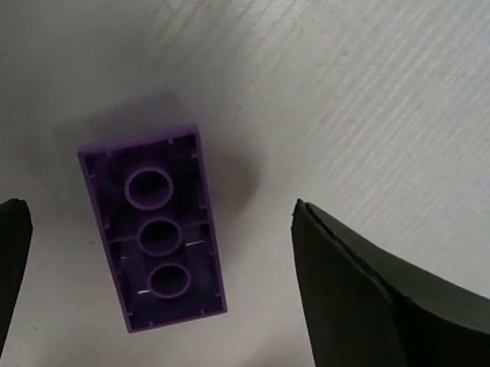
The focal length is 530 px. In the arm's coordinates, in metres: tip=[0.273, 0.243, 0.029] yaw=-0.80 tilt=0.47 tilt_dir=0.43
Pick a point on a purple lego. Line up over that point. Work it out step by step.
Purple lego: at (147, 181)
Where the gripper would land: (159, 211)
Gap right in the picture ≈ -0.004 m
Gap up in the picture ≈ 0.011 m
Picture right, in the arm's axes = (cos(yaw), sin(yaw)) = (cos(-0.80), sin(-0.80)) = (0.697, -0.717)
Picture up, in the arm's axes = (-sin(yaw), cos(yaw)) = (0.717, 0.697)
Move = gap right · picture right + gap up · picture up = -0.004 · (0.697, -0.717) + 0.011 · (0.717, 0.697) = (0.005, 0.011) m
New position = tip + move = (0.273, 0.243) + (0.005, 0.011) = (0.278, 0.254) m
Length of the move = √(0.005² + 0.011²) = 0.012 m
Lined up to begin with (within 0.02 m)? 0.012 < 0.02, so yes
